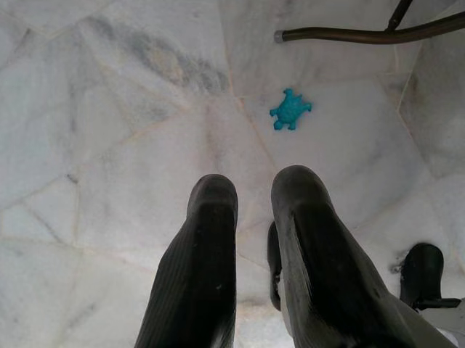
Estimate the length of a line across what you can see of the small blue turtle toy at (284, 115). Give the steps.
Real span: about 9.6 cm
Endpoints: (274, 128), (302, 95)
Span in the image = sqrt((302 - 274)^2 + (128 - 95)^2) = 43 px
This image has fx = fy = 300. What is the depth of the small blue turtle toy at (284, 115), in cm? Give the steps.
Distance from the camera = focal length * real span / span in the image = 300 * 9.6 / 43 = 67.0 cm
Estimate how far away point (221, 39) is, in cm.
68.5
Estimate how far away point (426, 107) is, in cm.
63.7
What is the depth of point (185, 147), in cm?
68.2
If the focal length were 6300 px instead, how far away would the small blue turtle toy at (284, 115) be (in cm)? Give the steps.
Distance from the camera = focal length * real span / span in the image = 6300 * 9.6 / 43 = 1406.5 cm
